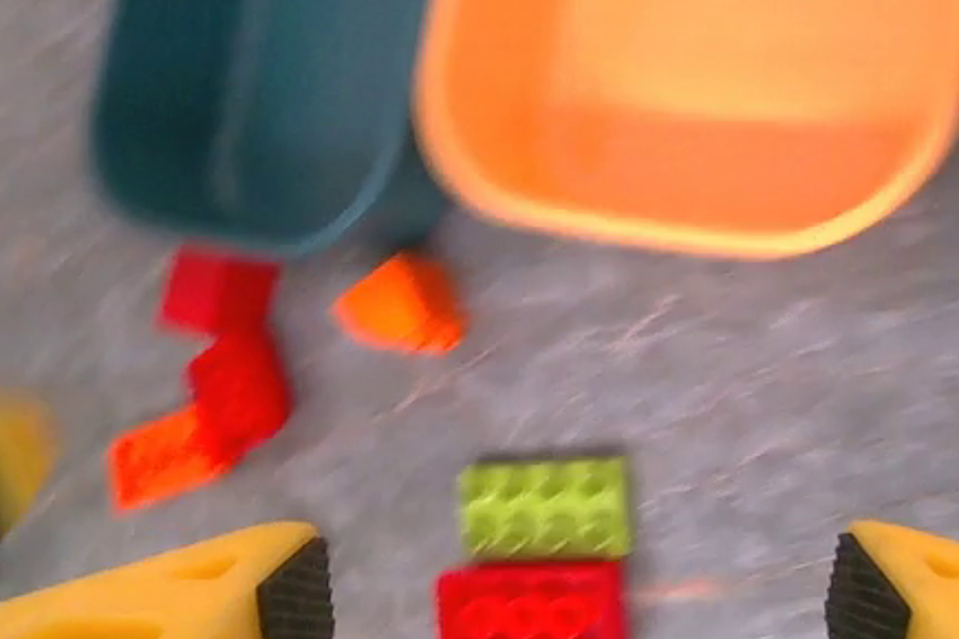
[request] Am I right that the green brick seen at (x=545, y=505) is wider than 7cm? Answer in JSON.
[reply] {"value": false}
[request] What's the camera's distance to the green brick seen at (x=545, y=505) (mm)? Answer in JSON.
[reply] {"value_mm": 302}
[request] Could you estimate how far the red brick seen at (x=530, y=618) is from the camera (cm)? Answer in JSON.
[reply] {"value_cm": 29}
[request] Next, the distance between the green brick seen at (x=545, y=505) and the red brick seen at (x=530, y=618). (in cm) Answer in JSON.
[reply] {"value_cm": 4}
